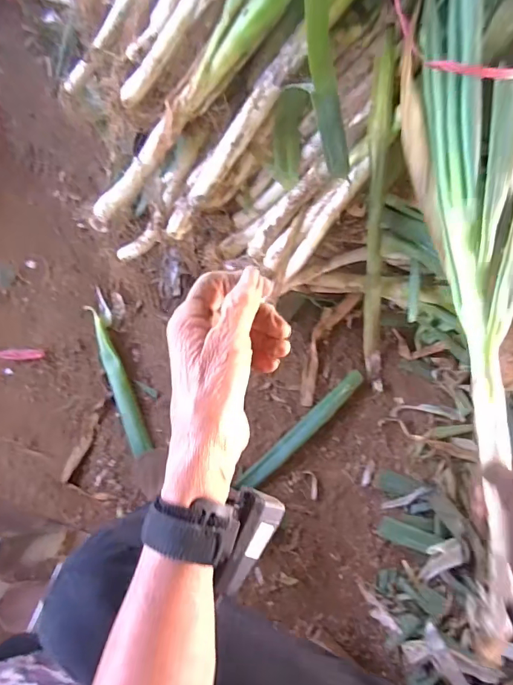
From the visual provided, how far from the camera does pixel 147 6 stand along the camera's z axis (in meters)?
0.639

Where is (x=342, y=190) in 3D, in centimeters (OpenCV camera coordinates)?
(11.7, -19.0, 61.8)

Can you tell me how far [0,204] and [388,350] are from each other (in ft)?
2.297

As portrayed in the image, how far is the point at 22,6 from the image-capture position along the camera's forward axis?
0.870m

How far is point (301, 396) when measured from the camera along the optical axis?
29.78 inches

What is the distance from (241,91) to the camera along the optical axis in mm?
661

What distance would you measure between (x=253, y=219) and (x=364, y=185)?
0.169 meters

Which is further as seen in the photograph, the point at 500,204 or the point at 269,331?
the point at 500,204

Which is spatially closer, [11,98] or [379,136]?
[379,136]

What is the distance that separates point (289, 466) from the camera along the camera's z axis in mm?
727

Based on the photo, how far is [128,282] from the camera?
2.623ft

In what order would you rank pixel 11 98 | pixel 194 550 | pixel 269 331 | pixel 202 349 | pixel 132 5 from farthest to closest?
1. pixel 11 98
2. pixel 132 5
3. pixel 269 331
4. pixel 202 349
5. pixel 194 550

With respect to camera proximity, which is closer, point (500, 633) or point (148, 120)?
point (500, 633)

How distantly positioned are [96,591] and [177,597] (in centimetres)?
7.5

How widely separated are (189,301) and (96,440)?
1.776ft

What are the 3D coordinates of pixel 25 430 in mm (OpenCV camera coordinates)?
(-380, 157, 748)

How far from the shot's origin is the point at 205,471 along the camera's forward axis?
0.247 meters

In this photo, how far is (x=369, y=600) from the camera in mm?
660

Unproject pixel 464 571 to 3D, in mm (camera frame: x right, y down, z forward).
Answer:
(342, 375, 636)

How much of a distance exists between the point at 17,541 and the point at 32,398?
0.368 meters

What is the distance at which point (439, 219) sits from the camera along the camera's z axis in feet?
1.659

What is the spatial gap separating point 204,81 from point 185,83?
0.080 feet

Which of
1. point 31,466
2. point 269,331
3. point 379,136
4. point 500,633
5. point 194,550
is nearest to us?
point 194,550
